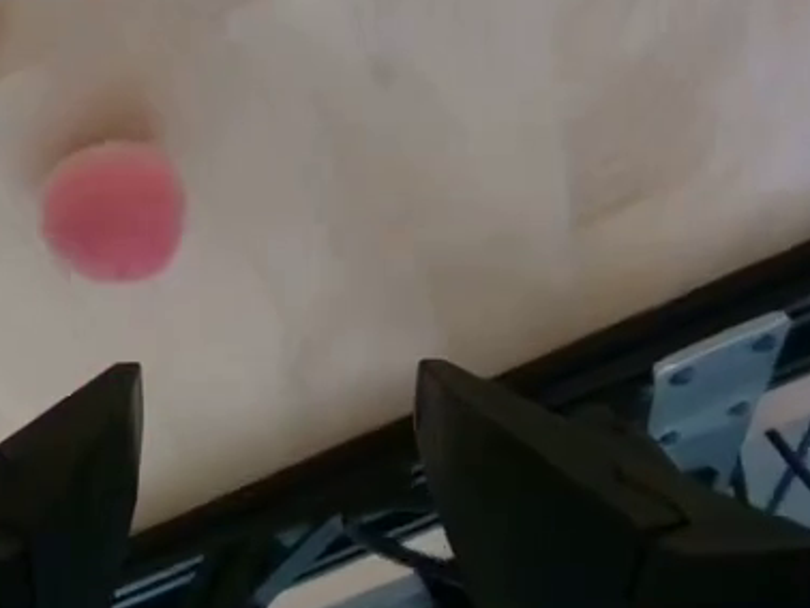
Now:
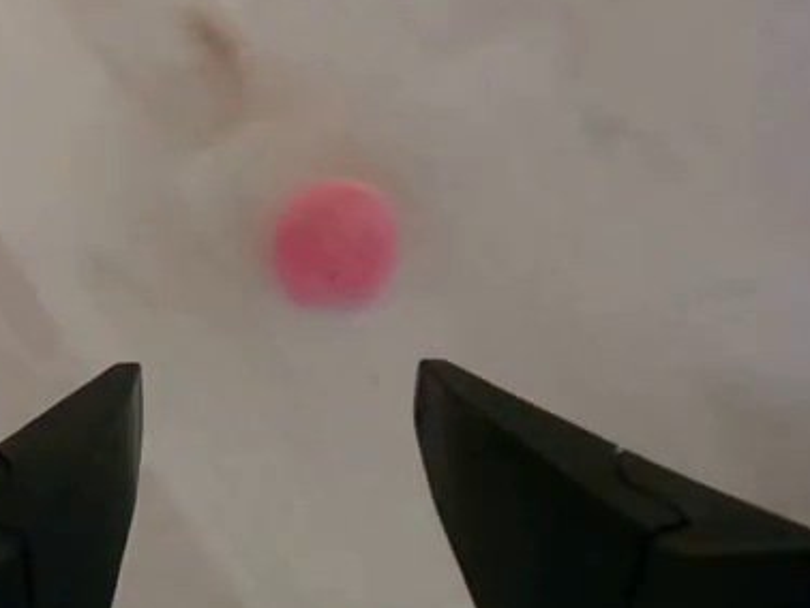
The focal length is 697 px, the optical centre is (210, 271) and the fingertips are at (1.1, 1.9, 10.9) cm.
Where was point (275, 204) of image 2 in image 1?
[49, 156]
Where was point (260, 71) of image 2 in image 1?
[26, 15]
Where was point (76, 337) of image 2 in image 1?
out of view
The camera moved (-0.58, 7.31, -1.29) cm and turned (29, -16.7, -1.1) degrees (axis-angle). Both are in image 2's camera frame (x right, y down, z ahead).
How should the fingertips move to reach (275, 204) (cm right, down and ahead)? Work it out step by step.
Same point in image 1: (49, 156)
Lens distortion: small
Without the rotation = (49, 156) rotated by (-29, 16.7, 1.1) degrees = (256, 520)
Parallax in y = 520 - 204 = 316 px
Pixels from centre = 520 - 271 = 249 px
Depth = (focal length × move down - pixels from centre × move ahead) / parallax = (697 × 7.31 - 249 × (-1.29)) / 316 = (5095.07 - (-321.21)) / 316 = 5416.28 / 316 = 17.1 cm
Right of the camera = (x - centre x) × depth / focal length = (275 - 210) × 17.1 / 697 = 1.6 cm
Down from the camera = (y - centre y) × depth / focal length = (204 - 271) × 17.1 / 697 = -1.6 cm
From the fingertips = (right, down, depth) - fingertips = (1.6, -1.6, 17.1) - (1.1, 1.9, 10.9) = (0.5, -3.5, 6.2) cm
Between the fingers? no
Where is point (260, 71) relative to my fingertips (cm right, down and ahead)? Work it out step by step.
Same point in image 1: (26, 15)
Lens distortion: small
Without the rotation = (26, 15) rotated by (-29, 16.7, 1.1) degrees = (242, 382)
Parallax in y = 382 - 71 = 311 px
Pixels from centre = 382 - 271 = 111 px
Depth = (focal length × move down - pixels from centre × move ahead) / parallax = (697 × 7.31 - 111 × (-1.29)) / 311 = (5095.07 - (-143.19)) / 311 = 5238.26 / 311 = 16.8 cm
Right of the camera = (x - centre x) × depth / focal length = (260 - 210) × 16.8 / 697 = 1.2 cm
Down from the camera = (y - centre y) × depth / focal length = (71 - 271) × 16.8 / 697 = -4.8 cm
From the fingertips = (right, down, depth) - fingertips = (1.2, -4.8, 16.8) - (1.1, 1.9, 10.9) = (0.1, -6.7, 5.9) cm
Between the fingers? no
